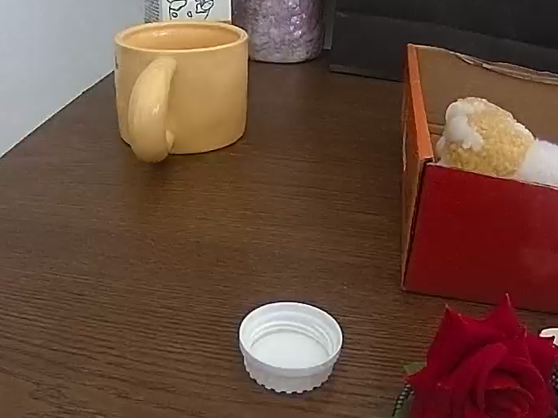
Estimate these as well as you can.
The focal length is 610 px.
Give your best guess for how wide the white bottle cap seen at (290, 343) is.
4.0 centimeters.
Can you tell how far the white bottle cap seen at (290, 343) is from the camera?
24.2 centimeters.
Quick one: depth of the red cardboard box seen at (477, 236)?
26.6 centimeters.
